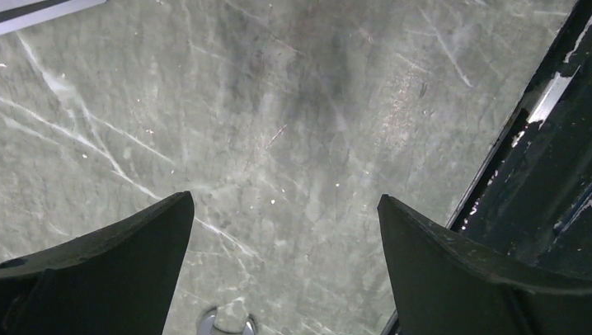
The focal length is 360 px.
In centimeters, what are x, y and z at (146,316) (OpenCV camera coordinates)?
(-4.5, 4.5, 10.7)

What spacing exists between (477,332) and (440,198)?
177 mm

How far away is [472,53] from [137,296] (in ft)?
0.64

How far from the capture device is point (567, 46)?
0.619 feet

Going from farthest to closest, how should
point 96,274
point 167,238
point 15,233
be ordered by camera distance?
point 15,233 > point 167,238 > point 96,274

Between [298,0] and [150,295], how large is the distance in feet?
0.51

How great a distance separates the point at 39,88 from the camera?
213 mm

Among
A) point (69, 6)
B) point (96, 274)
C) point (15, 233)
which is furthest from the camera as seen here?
point (15, 233)

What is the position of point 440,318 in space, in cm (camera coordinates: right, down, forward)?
(3.5, 3.6, 8.5)

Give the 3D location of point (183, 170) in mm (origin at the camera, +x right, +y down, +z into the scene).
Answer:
(-73, 2, 233)

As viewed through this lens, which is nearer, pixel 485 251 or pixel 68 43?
pixel 485 251

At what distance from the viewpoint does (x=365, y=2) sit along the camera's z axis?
0.18 metres

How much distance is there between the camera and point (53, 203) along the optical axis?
249 mm

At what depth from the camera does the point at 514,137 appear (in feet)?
0.70

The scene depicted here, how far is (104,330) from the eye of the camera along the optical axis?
3.32 inches

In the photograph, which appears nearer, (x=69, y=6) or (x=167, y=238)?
(x=167, y=238)

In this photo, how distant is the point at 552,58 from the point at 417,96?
74mm

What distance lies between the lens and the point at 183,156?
22.8cm

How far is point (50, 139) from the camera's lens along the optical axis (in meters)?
0.23

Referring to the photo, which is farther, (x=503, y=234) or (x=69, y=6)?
(x=503, y=234)

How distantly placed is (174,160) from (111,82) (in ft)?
0.19

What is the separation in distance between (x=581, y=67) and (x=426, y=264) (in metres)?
0.18

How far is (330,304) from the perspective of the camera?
280mm
